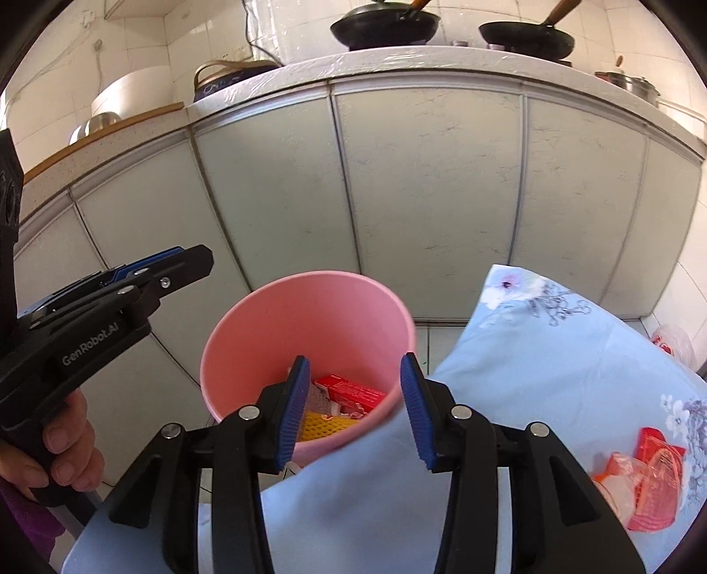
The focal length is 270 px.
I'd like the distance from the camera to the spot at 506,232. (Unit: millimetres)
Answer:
566 mm.
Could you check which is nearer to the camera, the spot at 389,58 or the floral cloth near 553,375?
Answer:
The floral cloth near 553,375.
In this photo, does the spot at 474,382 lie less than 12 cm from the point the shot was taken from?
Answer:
No.
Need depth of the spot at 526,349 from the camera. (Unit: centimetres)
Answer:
21.6 cm.
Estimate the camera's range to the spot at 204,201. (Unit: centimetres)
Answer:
61.0 cm.
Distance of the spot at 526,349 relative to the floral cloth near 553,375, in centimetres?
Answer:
3.8 cm.
